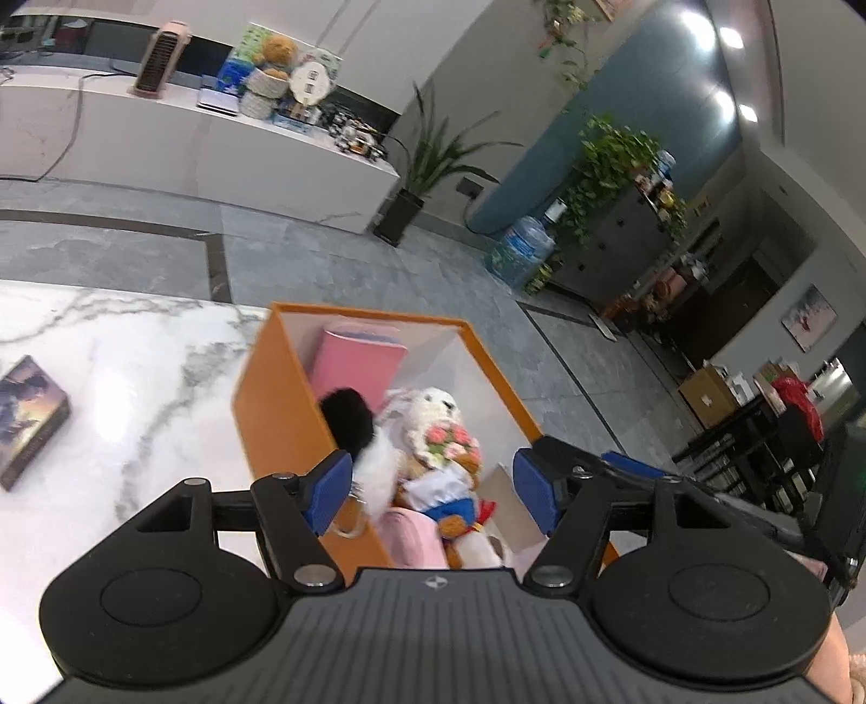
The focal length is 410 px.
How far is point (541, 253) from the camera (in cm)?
210.8
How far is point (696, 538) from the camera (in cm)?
6.1
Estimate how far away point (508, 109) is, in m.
1.679
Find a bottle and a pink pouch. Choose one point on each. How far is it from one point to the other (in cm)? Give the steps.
Bottle: pixel (524, 245), depth ≈ 209.1 cm
Pink pouch: pixel (410, 534), depth ≈ 23.4 cm
Offset in the image plane ≈ 88.9 cm
Depth offset = 209.1 − 23.4 = 185.7 cm
Straight-line distance = √(offset in the image plane² + depth offset²) = √(88.9² + 185.7²) = 205.9 cm
